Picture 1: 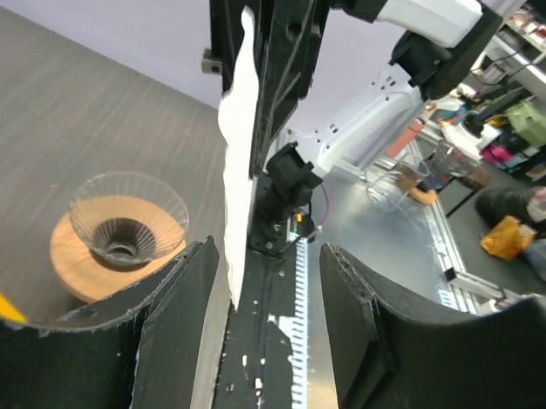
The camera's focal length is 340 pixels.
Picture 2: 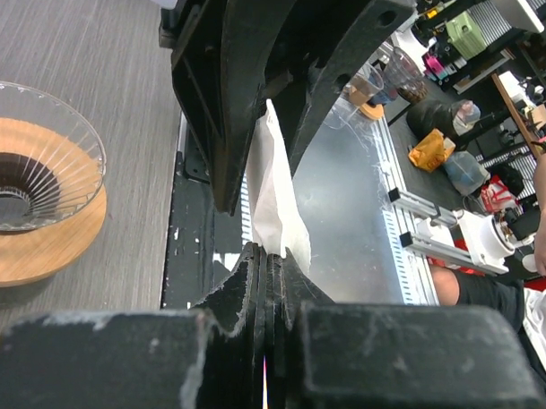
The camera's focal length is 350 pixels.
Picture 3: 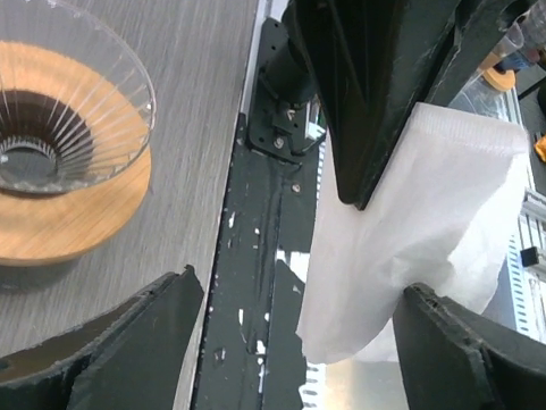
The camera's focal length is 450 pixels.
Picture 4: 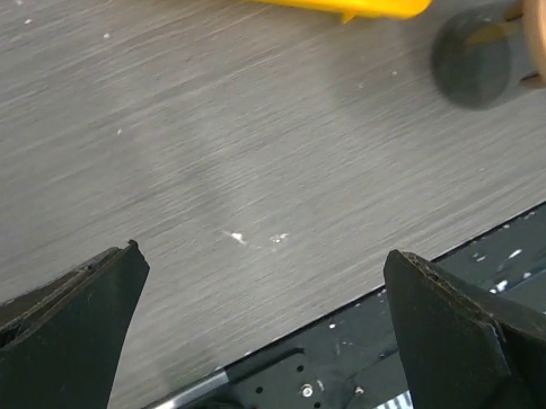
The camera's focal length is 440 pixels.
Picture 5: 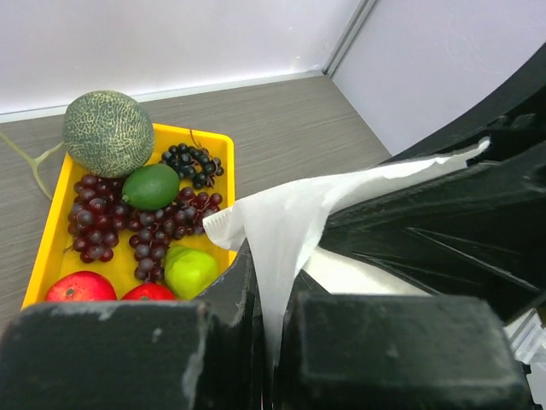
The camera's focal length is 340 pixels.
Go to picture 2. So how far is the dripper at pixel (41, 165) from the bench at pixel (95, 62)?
about 12.5 inches
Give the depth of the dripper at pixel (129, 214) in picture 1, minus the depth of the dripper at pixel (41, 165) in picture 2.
3.8 inches
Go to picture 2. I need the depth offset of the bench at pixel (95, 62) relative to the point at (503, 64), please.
about -143.0 inches
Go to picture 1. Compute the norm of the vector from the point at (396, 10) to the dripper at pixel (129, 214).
about 13.4 inches
